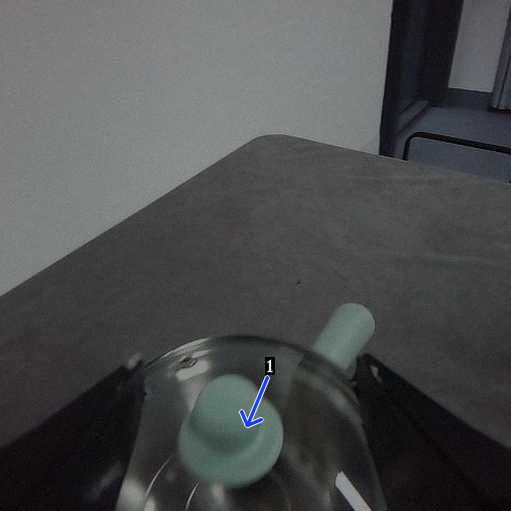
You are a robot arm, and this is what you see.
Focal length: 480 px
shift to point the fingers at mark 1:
left: 2 mm; down: 79 mm
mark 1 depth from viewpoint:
221 mm
